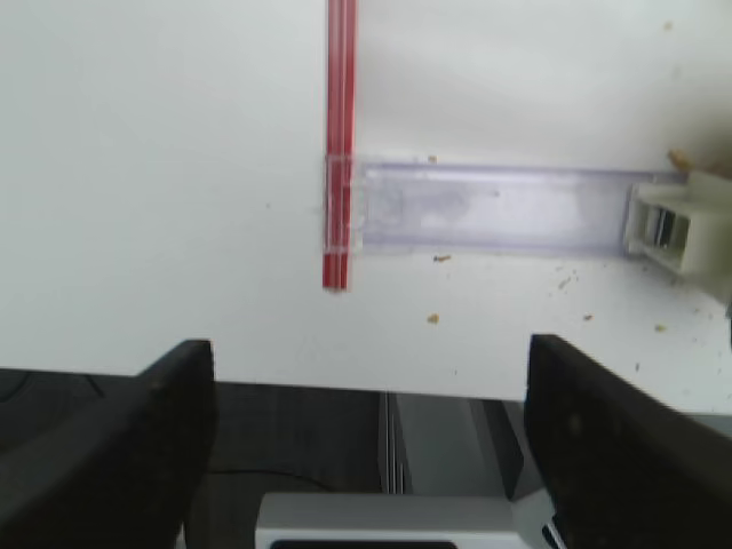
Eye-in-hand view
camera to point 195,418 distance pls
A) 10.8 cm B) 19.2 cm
A)
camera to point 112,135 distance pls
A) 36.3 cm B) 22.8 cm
B)
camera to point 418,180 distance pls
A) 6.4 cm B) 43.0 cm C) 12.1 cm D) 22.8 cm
D)
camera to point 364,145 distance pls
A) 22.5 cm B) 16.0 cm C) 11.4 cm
A)
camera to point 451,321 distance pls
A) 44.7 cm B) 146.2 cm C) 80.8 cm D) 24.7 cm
D)
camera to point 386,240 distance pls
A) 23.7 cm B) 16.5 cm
A)
